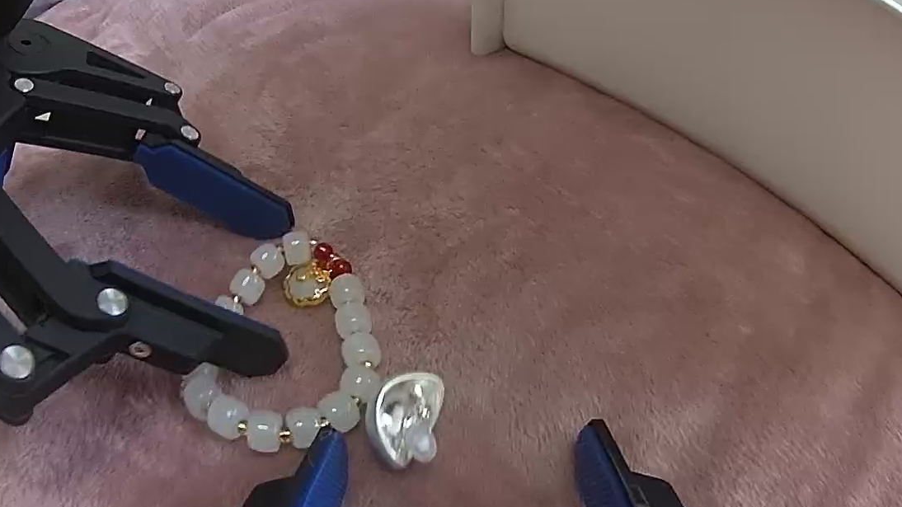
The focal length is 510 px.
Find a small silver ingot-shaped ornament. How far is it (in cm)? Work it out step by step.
Pixel: (402, 415)
Edge pixels: (366, 414), (435, 424)
Span in the image = √((435 − 366)² + (424 − 414)²) = 70 px
Physical span ≈ 1.7 cm
Depth = focal length × physical span ÷ span in the image = 510 × 1.7 ÷ 70 = 12.4 cm
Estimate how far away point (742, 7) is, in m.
0.135
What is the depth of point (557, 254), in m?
0.151
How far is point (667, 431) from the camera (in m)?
0.120
